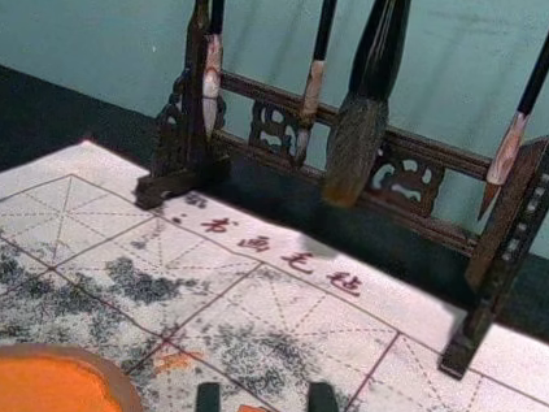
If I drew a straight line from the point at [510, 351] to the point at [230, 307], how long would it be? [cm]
I get 16.9 cm.
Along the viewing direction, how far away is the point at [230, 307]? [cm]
Estimated at 30.6 cm.
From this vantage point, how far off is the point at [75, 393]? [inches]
Depth: 8.5 in.
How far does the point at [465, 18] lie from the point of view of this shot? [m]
Somewhere near 0.392 m.
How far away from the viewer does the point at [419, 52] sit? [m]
The depth is 0.415 m.
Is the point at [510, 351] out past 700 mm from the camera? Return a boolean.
False
